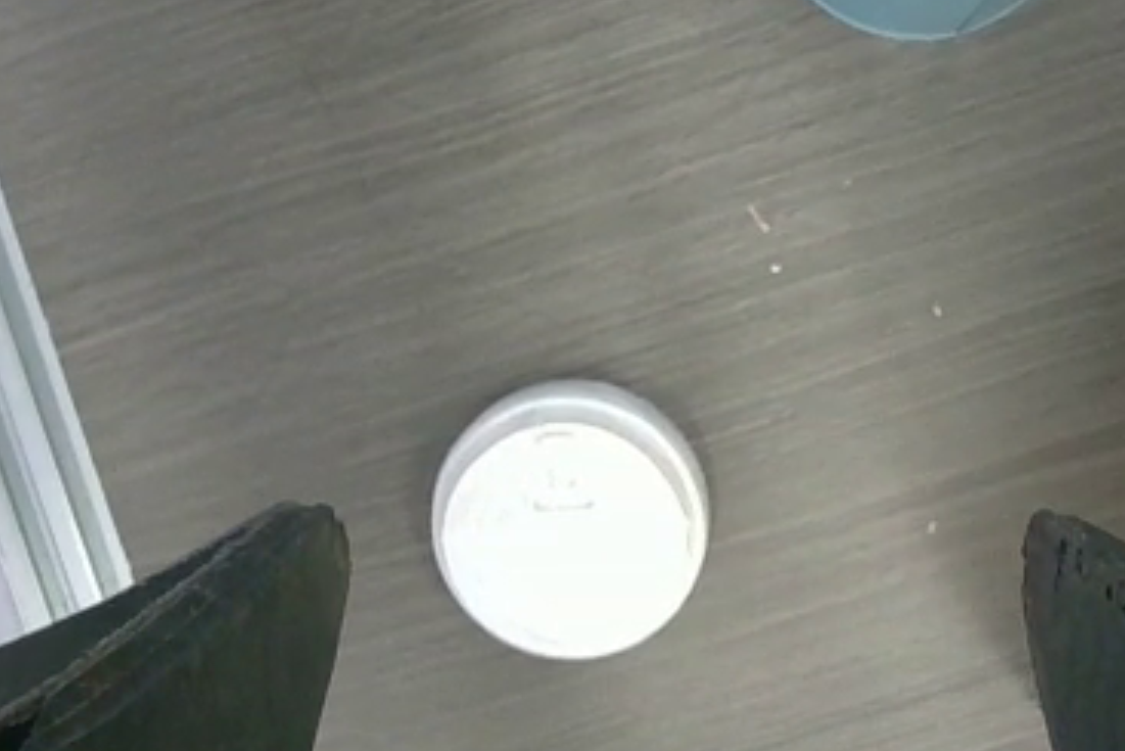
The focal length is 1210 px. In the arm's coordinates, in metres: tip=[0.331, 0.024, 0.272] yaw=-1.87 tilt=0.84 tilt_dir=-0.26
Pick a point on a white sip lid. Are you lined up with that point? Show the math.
White sip lid: at (571, 513)
Going straight down, the gripper lands at: (722, 405)
Error right in the image: about -0.048 m
Error up in the image: about -0.032 m
Image right, in the arm's axes = (cos(yaw), sin(yaw)) = (cos(-1.87), sin(-1.87)) = (-0.295, -0.956)
Image up, in the arm's axes = (-sin(yaw), cos(yaw)) = (0.956, -0.295)
Move = error right * image right + error up * image up = -0.048 * (-0.295, -0.956) + (-0.032) * (0.956, -0.295) = (-0.016, 0.055) m
New position = tip + move = (0.331, 0.024) + (-0.016, 0.055) = (0.315, 0.079) m
Distance to move = sqrt((-0.016)^2 + 0.055^2) = 0.057 m
Lined up (within 0.02 m)? 0.057 >= 0.02, so no
